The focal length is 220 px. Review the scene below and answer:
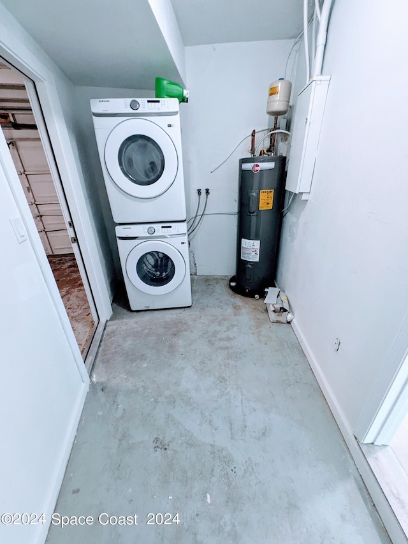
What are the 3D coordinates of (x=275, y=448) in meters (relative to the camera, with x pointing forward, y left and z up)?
(1.13, -0.37, -0.92)

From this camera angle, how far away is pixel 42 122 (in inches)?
55.3

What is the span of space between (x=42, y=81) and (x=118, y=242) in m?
1.08

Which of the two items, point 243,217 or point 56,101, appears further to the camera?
point 243,217

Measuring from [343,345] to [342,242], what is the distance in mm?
580

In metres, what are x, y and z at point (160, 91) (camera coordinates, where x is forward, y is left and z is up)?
(1.56, 0.31, 1.30)

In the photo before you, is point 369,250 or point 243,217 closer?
point 369,250

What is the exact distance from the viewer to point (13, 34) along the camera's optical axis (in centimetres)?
104

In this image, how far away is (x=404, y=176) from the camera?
824 mm

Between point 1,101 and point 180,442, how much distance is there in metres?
4.13

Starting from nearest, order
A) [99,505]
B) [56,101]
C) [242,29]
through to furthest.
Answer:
[99,505] < [56,101] < [242,29]

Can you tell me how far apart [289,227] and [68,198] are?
1.87 meters

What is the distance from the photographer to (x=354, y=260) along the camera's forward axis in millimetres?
1106

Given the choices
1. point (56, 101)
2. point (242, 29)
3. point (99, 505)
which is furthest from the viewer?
point (242, 29)

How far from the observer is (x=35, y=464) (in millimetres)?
876

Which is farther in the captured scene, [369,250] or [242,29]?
[242,29]

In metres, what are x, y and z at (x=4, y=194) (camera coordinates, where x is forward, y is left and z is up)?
(0.87, 0.80, 0.31)

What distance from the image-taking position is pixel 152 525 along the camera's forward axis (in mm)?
903

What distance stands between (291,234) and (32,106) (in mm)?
2114

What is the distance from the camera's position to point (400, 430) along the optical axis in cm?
115

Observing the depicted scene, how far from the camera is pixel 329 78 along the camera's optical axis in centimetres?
133

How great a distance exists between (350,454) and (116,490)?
1.15 metres

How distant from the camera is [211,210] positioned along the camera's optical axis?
246 cm
